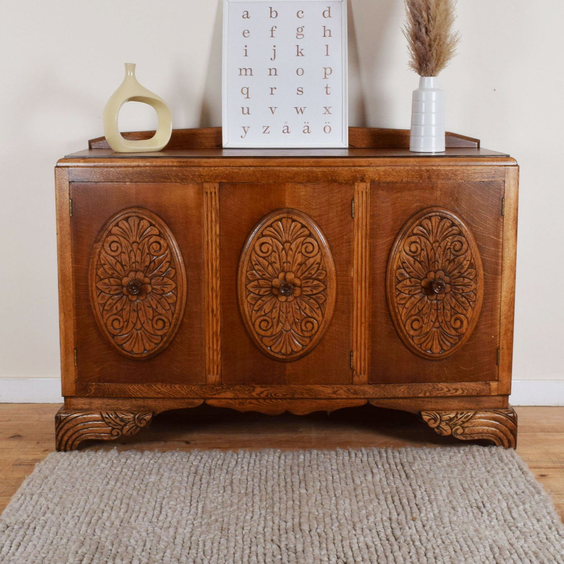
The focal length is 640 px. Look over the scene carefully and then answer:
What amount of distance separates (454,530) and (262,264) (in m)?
0.80

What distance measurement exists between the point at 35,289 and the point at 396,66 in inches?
56.0

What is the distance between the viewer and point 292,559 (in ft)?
4.50

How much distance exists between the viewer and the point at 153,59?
207cm

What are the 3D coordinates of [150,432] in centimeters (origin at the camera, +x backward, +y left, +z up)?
(-202, 42, -47)

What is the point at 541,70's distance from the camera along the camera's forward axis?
6.77ft

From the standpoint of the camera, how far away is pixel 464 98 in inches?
82.3

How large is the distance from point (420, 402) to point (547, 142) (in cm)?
98

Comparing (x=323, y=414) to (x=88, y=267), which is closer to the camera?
(x=88, y=267)

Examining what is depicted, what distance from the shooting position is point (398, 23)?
204 centimetres

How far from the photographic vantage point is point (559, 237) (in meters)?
2.16

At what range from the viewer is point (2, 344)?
224 centimetres

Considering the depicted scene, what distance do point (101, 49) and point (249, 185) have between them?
2.58 ft

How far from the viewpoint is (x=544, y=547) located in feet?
4.61

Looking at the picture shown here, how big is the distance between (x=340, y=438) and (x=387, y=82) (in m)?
1.14

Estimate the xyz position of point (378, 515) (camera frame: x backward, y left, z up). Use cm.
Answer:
(-152, -23, -55)

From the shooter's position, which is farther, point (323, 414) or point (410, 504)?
point (323, 414)

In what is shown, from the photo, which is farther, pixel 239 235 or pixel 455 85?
pixel 455 85

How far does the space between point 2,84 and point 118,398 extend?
110cm

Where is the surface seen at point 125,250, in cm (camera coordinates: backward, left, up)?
(-172, 42, 8)

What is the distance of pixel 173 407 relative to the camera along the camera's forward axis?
181cm
